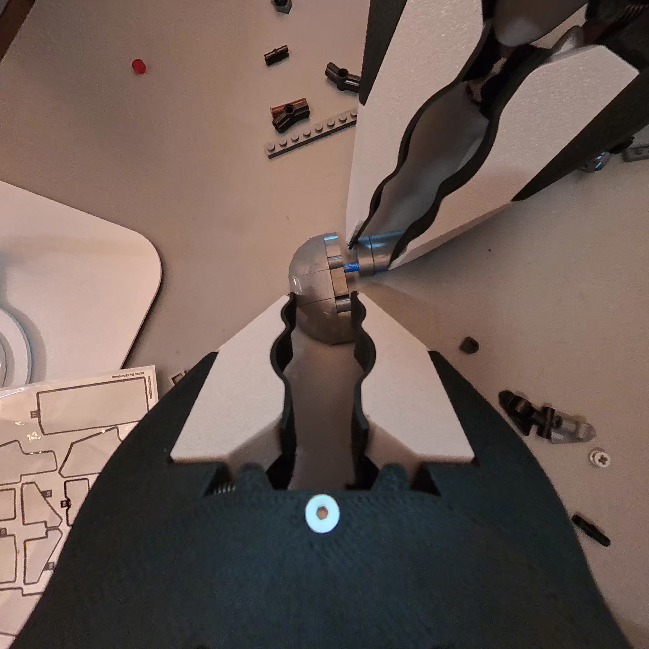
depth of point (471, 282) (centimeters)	15.9
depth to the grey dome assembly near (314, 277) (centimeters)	15.2
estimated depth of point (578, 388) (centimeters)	14.9
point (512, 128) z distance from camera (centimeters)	9.2
